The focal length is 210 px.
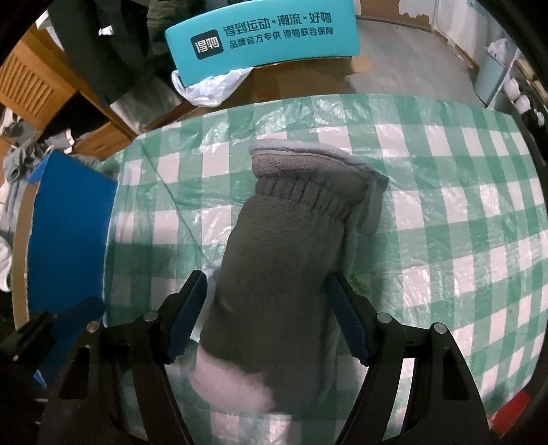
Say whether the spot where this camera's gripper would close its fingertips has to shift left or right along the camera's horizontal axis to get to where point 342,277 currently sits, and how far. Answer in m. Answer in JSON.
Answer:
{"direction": "right", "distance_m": 0.040}

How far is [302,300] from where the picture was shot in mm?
102

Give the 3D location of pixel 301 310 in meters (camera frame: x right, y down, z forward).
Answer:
(0.019, 0.046, 0.102)

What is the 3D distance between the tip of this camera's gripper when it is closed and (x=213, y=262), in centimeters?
7.5

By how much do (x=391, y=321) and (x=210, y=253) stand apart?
0.158 metres

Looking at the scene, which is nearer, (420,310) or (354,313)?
(354,313)

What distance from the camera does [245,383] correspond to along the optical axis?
0.321ft

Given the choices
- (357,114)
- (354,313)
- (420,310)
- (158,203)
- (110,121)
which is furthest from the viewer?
(110,121)

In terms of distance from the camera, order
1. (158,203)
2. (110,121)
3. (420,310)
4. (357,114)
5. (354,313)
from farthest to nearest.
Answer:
(110,121), (158,203), (357,114), (420,310), (354,313)

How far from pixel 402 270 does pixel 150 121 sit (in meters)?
0.807

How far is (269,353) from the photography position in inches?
3.92

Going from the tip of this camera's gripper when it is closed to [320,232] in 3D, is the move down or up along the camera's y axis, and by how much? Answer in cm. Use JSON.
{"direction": "up", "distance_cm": 3.1}

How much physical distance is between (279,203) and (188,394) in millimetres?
208

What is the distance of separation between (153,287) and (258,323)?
0.141m

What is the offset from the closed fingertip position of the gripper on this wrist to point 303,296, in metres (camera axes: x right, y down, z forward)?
(0.018, 0.002, -0.027)

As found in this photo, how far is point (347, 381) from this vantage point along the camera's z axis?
0.133 metres

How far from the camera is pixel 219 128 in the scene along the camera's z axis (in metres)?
0.207

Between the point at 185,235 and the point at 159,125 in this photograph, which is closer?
the point at 185,235

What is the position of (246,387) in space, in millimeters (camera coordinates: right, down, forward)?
(-11, 100, 98)

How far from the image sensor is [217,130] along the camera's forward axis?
20.7 centimetres

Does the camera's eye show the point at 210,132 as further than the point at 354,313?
Yes

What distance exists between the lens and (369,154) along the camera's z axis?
0.174 meters

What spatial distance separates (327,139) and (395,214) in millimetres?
94

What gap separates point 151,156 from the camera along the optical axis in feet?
0.724

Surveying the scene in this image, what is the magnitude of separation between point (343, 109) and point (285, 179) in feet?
0.438

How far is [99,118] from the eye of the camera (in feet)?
1.981

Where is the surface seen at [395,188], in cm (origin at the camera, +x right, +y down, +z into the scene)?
(11.9, -3.1, 16.5)
